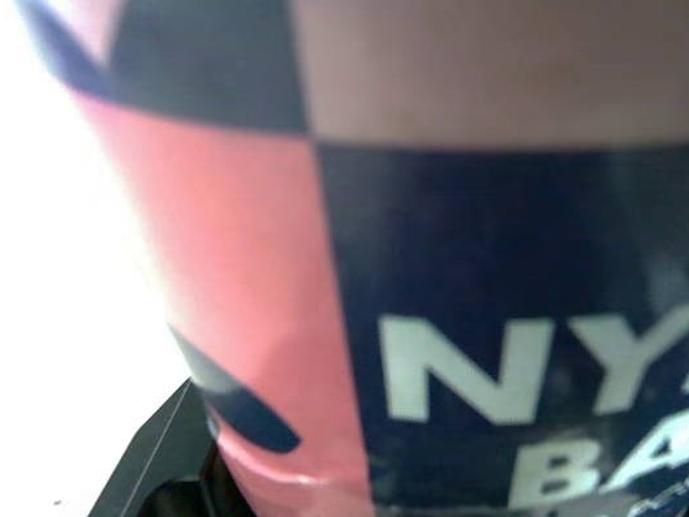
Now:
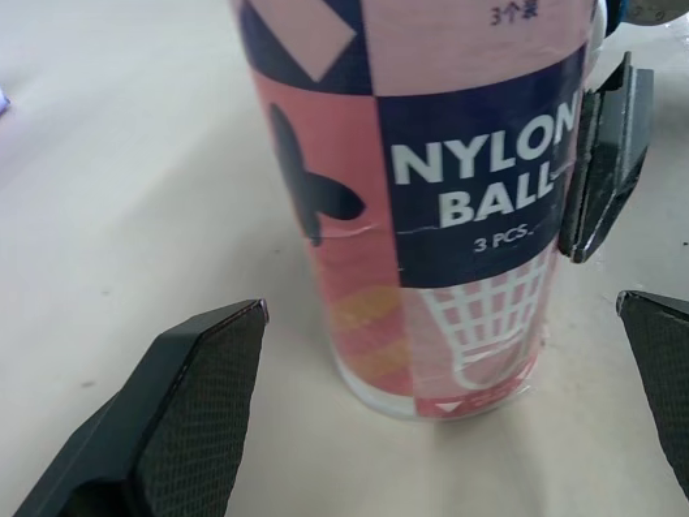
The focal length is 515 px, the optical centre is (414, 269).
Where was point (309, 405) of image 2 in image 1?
out of view
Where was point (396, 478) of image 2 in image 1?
out of view
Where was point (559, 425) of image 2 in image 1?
out of view
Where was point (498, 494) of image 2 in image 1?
out of view
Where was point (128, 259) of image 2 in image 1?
out of view
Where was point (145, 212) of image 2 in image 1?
out of view
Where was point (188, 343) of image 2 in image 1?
on the gripper
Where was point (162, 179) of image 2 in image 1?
out of view
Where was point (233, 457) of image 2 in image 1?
on the gripper
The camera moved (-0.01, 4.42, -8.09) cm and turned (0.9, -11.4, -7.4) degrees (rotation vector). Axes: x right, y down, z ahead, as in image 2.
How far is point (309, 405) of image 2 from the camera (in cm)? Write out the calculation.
Same point in image 1: out of view, so can't triangulate
Estimated depth ≈ 14.0 cm
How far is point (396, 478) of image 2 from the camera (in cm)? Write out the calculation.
Same point in image 1: out of view, so can't triangulate
Estimated depth ≈ 12.2 cm
